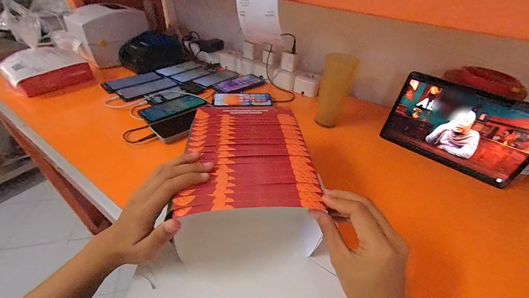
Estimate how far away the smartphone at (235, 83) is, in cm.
75.7
